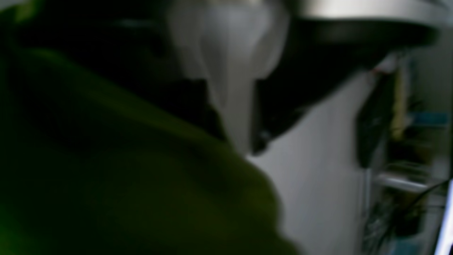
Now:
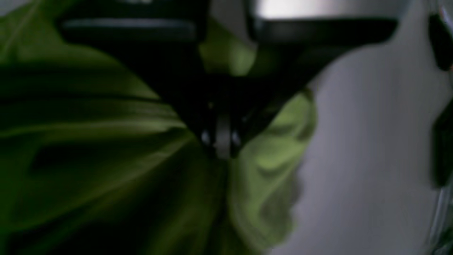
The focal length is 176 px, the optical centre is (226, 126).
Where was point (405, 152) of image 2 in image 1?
[335, 153]
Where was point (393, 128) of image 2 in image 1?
[326, 135]
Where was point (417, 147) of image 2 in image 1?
[342, 148]
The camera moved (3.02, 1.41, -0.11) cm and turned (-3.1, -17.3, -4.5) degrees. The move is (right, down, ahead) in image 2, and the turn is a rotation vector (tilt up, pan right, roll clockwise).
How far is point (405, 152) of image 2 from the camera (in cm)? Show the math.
In image 1: (335, 153)
Lens distortion: too large to triangulate
Estimated depth ≈ 25.0 cm
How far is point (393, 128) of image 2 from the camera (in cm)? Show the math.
In image 1: (326, 135)
Lens distortion: too large to triangulate
Estimated depth ≈ 23.0 cm
